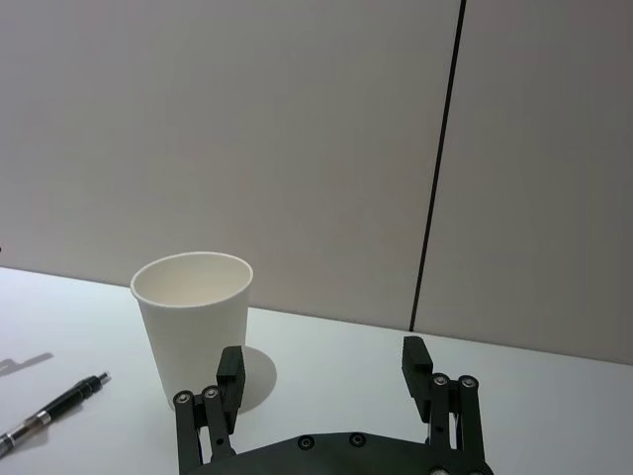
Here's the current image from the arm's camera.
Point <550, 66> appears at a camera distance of 0.308 metres.
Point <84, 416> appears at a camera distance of 0.321 metres.
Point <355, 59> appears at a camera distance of 0.339 metres.
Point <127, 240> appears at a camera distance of 0.480 metres.
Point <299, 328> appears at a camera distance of 0.444 metres.
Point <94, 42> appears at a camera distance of 0.384 metres.
